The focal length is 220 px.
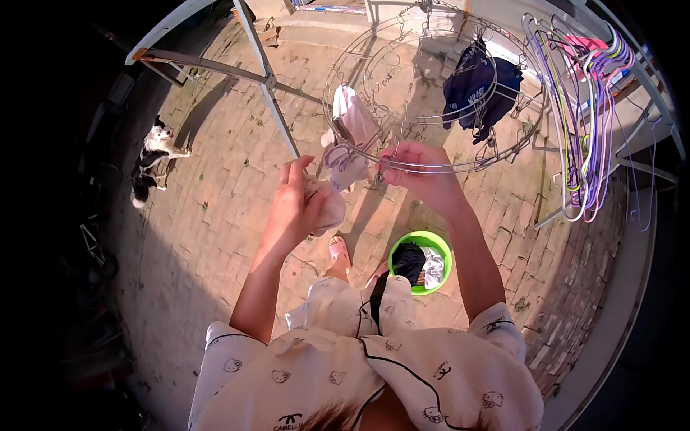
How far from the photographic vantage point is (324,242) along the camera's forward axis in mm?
1399

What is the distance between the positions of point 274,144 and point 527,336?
7.764 feet

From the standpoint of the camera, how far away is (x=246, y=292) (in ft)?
0.887

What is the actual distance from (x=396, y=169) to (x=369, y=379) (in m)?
0.245

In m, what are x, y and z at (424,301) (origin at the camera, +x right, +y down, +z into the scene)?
(0.429, 0.533, 1.242)

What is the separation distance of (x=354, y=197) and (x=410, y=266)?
52.8cm

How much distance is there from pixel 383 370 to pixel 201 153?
218.4 centimetres

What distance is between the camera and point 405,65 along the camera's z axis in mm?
1375

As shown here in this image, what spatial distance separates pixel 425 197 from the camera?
0.845 ft

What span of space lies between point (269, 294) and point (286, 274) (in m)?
1.192

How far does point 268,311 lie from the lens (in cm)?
29.0

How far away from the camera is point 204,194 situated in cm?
157.1

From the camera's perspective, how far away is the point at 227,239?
1.563 metres

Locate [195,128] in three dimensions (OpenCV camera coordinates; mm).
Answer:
(-1596, -865, 1653)

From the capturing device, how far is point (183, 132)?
167.5cm

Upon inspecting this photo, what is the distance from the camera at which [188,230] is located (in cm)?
155.9

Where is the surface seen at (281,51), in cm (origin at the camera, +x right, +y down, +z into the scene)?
(-68.5, -152.5, 155.1)
